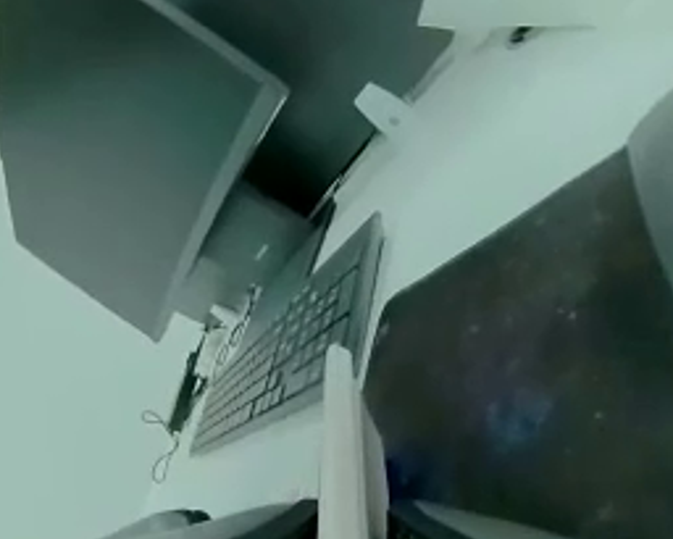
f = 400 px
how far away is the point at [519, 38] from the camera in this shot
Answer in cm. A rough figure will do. It's roughly 27 centimeters from the lens.
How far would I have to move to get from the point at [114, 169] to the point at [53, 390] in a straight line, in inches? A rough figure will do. ~44 inches
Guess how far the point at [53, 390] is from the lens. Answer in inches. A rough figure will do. Close to 44 inches.
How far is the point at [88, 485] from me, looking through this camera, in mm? Approximately 1086 millimeters.
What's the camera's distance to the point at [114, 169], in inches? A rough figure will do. About 16 inches.
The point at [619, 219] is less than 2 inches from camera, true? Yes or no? no
